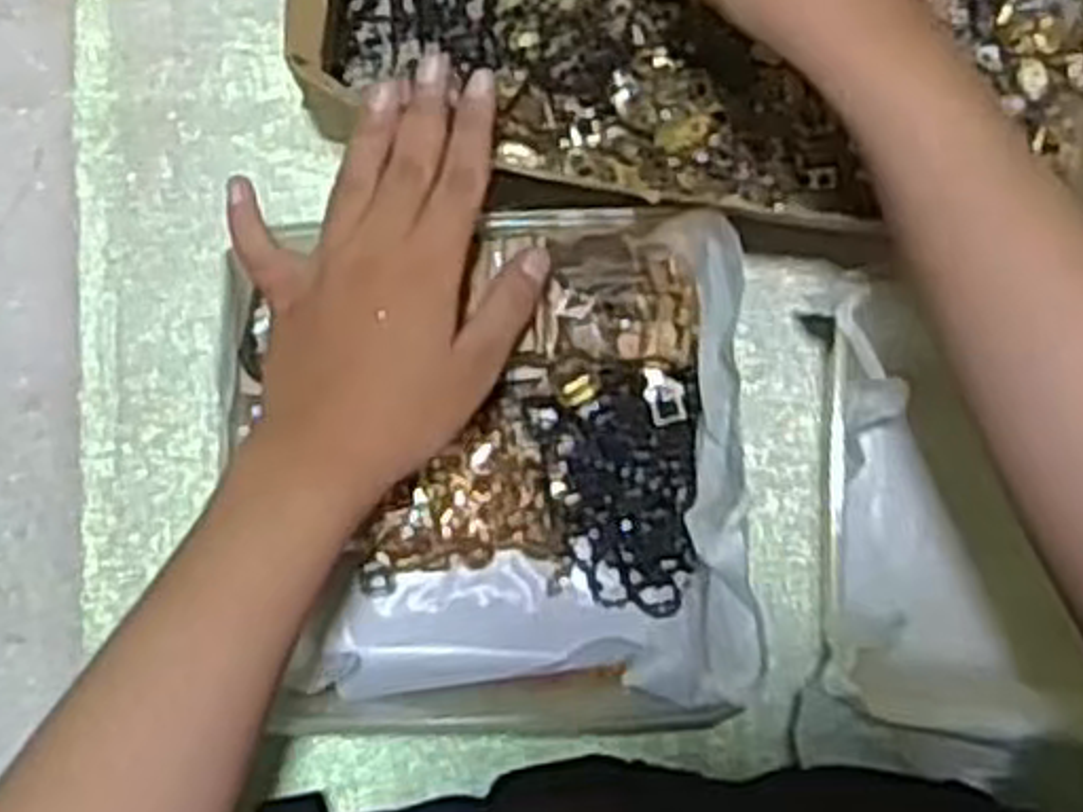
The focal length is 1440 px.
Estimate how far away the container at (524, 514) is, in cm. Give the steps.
Edge pixels: (521, 212), (521, 735)
Actual size ≈ 20.7 cm
Size in pixels = 735 - 212 = 523 px
Depth = focal length × actual size / size in pixels = 1440 × 20.7 / 523 = 57.0 cm
